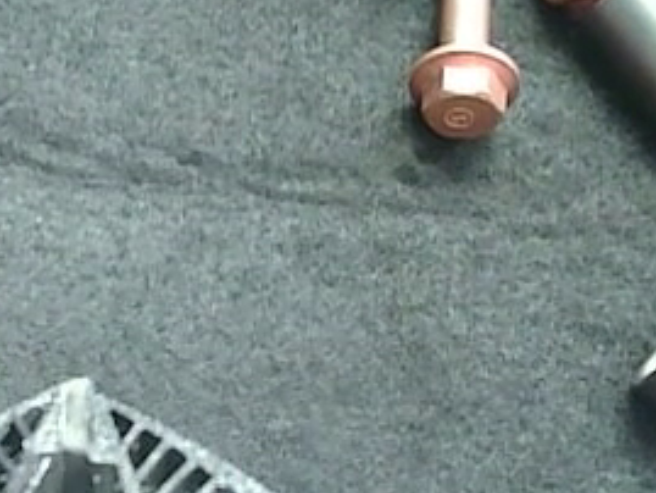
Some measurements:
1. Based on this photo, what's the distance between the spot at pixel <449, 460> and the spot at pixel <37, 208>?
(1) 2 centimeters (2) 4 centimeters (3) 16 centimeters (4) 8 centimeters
(4) 8 centimeters
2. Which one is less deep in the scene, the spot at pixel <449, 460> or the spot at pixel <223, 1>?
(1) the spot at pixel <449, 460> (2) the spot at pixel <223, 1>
(1) the spot at pixel <449, 460>
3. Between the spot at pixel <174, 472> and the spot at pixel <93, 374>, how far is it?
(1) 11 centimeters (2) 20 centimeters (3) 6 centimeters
(3) 6 centimeters
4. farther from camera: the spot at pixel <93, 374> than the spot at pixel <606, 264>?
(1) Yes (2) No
(2) No
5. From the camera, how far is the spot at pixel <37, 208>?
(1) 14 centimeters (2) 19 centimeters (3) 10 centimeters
(2) 19 centimeters
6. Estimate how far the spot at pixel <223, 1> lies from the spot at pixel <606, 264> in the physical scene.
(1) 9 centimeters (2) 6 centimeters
(1) 9 centimeters
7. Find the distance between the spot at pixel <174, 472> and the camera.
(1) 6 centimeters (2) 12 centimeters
(2) 12 centimeters
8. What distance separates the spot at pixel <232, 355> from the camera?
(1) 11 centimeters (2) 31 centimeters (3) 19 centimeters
(3) 19 centimeters
